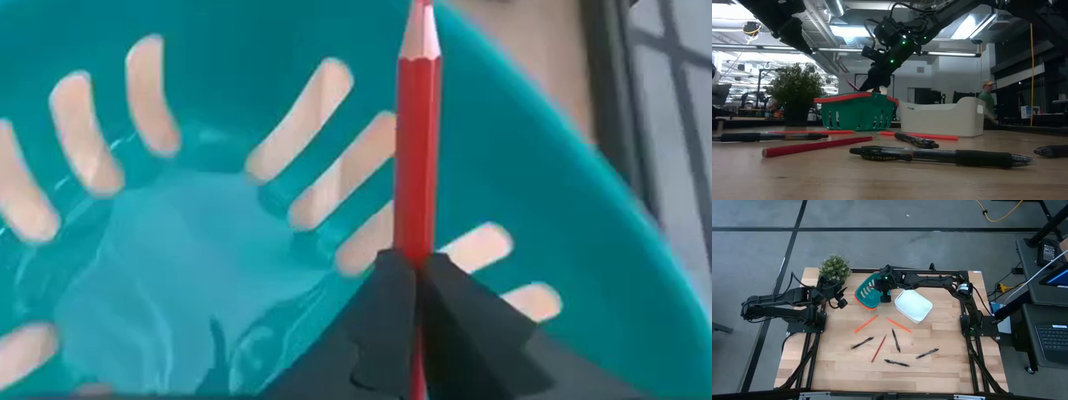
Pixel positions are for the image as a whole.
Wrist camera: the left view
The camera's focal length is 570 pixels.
Input: Please tell me the depth of the shaft at (415, 235) as seen from the camera. Measure in meters.
Output: 0.102
Input: How much distance separates the camera from pixel (52, 81)? Measure in meters.
Output: 0.160
Input: Which is the far one, pixel (668, 177) or pixel (467, 176)?
Output: pixel (668, 177)
